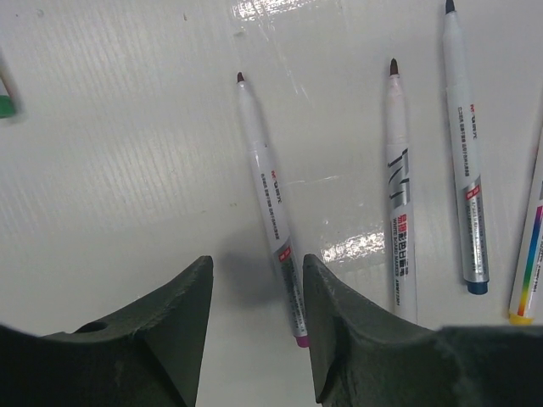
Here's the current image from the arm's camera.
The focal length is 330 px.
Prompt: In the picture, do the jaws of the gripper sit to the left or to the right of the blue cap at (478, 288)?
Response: Left.

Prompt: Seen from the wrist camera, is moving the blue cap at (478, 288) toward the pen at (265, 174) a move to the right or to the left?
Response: Left.

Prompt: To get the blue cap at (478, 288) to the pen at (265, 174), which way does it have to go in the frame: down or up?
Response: Up.

